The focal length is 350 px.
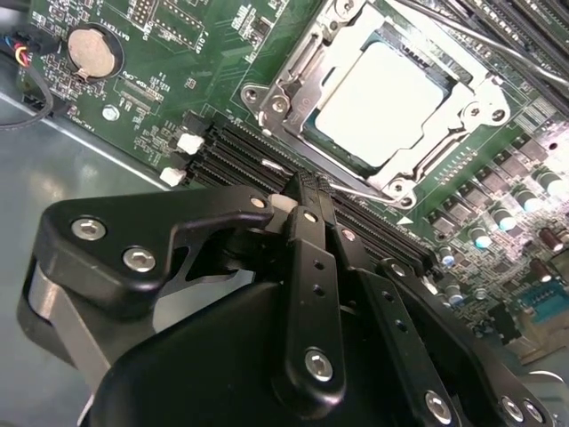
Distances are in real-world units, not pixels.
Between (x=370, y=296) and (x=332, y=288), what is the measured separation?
0.011 meters

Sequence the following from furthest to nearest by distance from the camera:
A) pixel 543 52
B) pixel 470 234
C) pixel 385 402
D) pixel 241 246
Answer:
pixel 470 234
pixel 543 52
pixel 241 246
pixel 385 402

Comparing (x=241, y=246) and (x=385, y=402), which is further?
(x=241, y=246)

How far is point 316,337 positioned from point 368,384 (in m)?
0.016

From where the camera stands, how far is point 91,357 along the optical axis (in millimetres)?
63

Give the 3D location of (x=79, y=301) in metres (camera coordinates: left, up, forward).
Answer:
(0.039, -0.017, 0.067)

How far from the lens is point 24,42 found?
13.8cm

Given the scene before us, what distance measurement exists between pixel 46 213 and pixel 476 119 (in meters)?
0.156

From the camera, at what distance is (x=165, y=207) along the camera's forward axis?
8.8cm

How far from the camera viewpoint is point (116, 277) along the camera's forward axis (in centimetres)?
6.4

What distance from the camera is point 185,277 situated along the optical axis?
0.317 ft

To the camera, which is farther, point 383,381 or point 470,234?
point 470,234

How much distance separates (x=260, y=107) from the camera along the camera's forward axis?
157mm

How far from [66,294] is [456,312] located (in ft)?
0.736

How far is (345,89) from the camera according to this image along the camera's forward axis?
0.478 feet

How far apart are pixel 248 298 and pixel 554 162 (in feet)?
0.539

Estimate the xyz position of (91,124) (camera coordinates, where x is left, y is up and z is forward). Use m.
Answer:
(0.095, 0.043, 0.174)

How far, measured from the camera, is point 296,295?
0.252 feet

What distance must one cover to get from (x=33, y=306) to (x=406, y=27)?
149 millimetres

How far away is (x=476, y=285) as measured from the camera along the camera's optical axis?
21.0cm

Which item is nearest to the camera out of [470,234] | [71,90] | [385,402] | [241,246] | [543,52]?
[385,402]

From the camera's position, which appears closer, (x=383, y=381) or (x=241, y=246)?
(x=383, y=381)

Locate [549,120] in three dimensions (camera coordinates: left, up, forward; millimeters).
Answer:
(-117, 40, 153)
